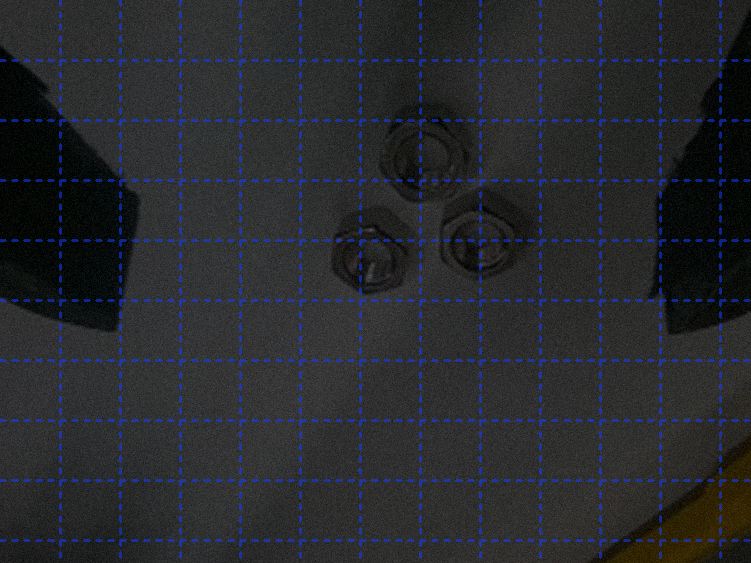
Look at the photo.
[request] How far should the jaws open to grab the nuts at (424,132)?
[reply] approx. 0.022 m
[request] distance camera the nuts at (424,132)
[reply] approx. 0.147 m
